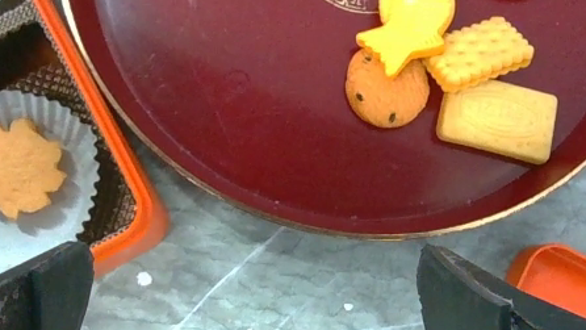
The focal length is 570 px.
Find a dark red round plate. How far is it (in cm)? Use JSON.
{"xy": [217, 12], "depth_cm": 28.7}
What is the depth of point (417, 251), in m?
0.28
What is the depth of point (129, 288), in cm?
26.9
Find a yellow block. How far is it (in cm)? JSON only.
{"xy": [495, 116], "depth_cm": 27.5}
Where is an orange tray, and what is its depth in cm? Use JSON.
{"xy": [569, 280], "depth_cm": 27.6}
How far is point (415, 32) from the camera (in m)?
0.27
